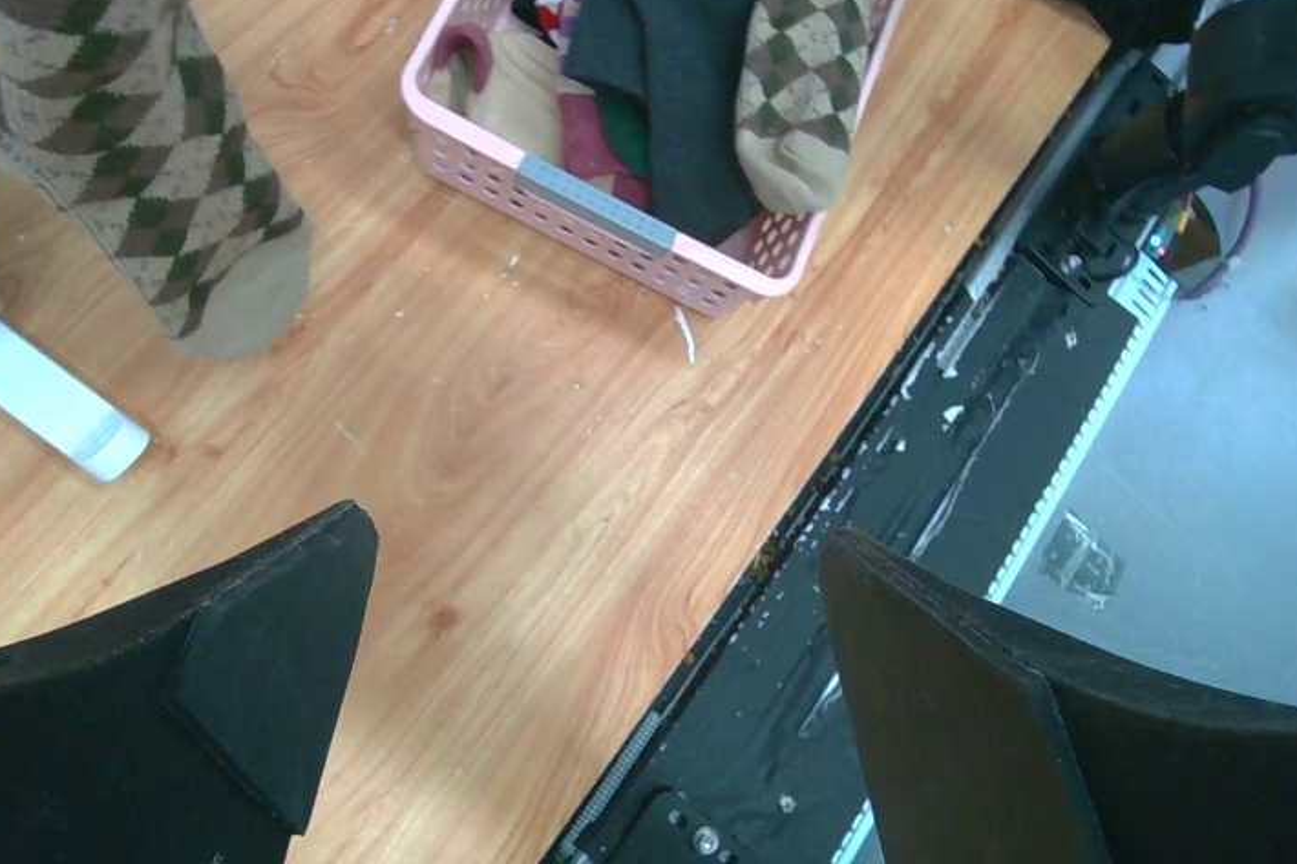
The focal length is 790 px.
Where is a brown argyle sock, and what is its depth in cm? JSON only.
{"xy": [125, 134], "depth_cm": 22.8}
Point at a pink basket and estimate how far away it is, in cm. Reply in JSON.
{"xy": [731, 274], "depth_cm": 37.5}
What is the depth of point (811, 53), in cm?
37.9
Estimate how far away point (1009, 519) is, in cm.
49.0
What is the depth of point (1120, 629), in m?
0.499
